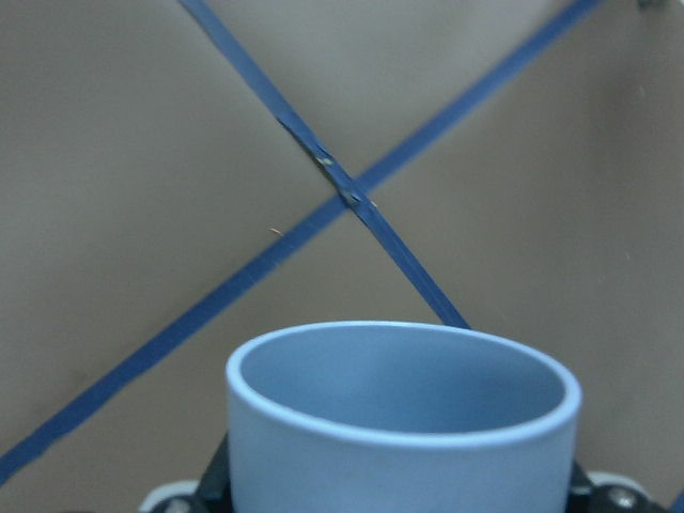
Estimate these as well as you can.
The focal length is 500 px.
Is it the case that point <594, 316> lies farther from the camera than point <266, 441>? Answer yes or no. Answer: Yes.
Depth of point <446, 330> from the viewer (cm)? Roughly is fine. Say it as you would aloud. Answer: Sixteen centimetres.
What's the distance from my viewpoint to point <323, 115> (cm)? Roughly is fine. Say it as you would aloud. Answer: Twenty-five centimetres.
Tell me if point <662, 123> is nearer to the camera than 49 centimetres. Answer yes or no. Answer: Yes.
